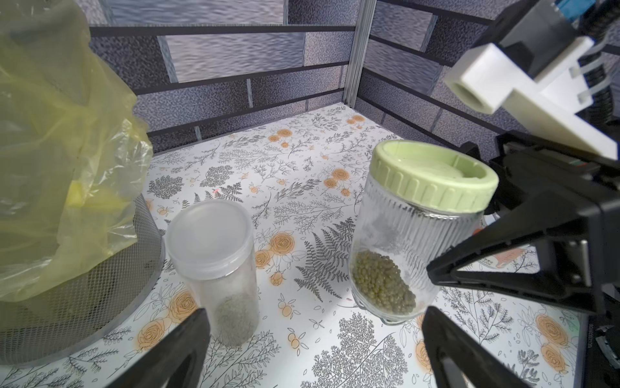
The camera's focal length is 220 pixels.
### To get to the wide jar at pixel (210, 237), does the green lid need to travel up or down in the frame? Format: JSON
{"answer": "down"}

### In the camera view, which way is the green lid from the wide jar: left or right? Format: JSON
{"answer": "right"}

